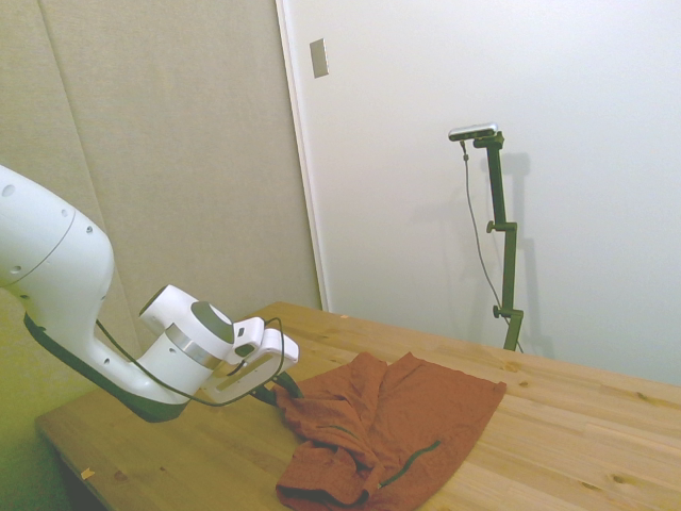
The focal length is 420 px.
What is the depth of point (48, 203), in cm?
43.6
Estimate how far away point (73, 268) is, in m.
0.452
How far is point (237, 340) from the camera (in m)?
0.722
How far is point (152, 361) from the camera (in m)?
0.595
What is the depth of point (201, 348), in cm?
60.0
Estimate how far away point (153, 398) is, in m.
0.580
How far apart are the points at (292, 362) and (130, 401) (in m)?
0.269
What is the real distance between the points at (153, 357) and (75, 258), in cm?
20.6
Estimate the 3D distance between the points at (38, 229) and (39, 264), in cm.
3.7
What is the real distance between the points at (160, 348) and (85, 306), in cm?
14.9
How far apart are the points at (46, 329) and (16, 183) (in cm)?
16.6
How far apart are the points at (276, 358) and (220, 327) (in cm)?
15.8
